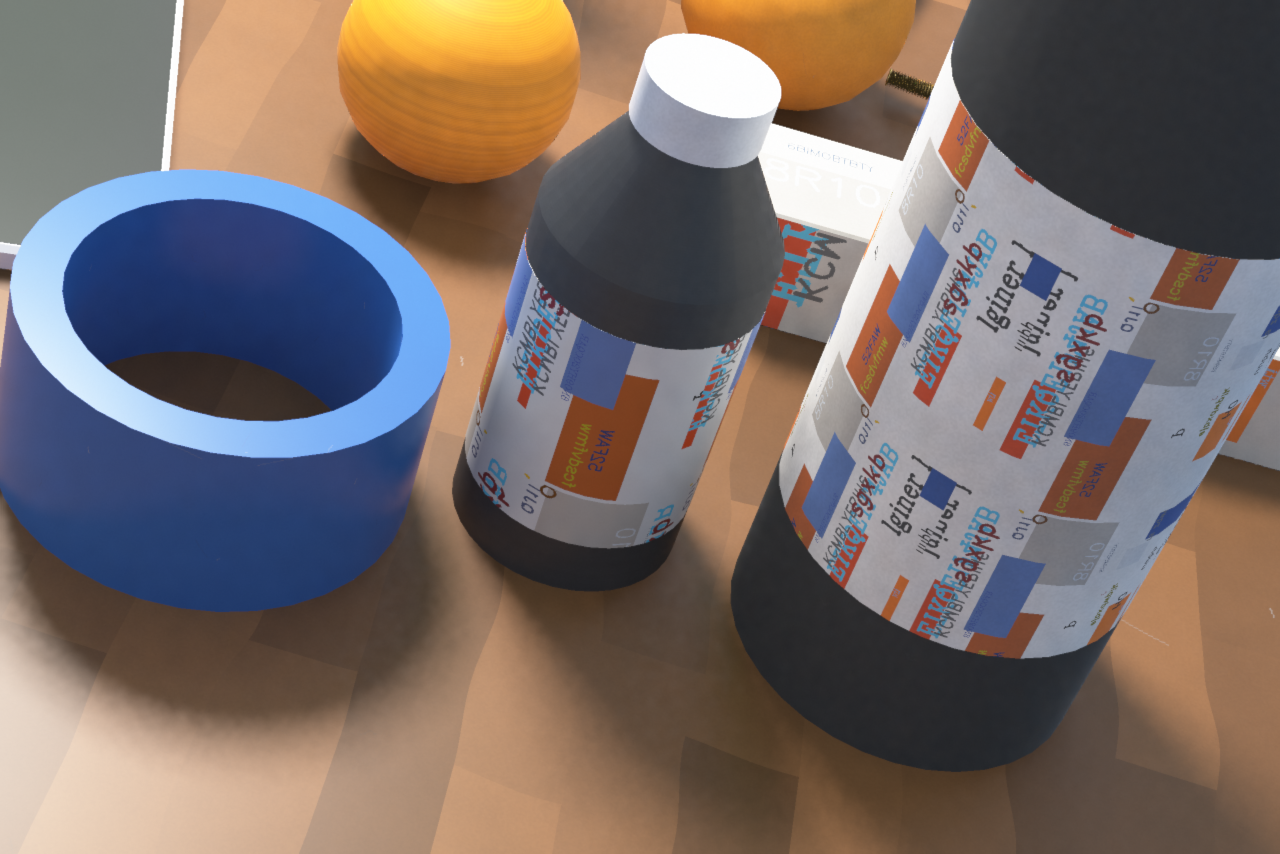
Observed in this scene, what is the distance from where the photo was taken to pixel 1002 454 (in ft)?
1.601

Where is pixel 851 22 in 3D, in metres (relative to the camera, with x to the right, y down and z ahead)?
(0.062, -0.119, 0.701)

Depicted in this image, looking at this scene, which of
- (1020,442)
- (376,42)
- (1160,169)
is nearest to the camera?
(1160,169)

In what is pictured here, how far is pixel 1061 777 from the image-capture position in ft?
1.836

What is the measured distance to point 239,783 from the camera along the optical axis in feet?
1.621

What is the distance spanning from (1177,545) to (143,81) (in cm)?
30.8

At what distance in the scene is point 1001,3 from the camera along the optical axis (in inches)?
17.90

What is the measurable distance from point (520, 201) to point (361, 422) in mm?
171

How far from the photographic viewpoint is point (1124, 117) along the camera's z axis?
43.7 centimetres

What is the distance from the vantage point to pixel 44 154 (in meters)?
0.617

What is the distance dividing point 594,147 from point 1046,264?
0.351 ft

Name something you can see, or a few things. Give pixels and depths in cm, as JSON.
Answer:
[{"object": "bottle", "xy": [626, 326], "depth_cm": 51.0}]

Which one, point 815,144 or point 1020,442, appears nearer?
point 1020,442

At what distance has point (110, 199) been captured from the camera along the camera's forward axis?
547mm

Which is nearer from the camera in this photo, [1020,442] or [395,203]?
[1020,442]

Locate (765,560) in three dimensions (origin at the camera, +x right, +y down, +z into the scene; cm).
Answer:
(2.9, 3.1, 55.2)

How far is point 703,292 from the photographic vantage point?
50.6cm

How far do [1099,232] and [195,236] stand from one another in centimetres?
22.3
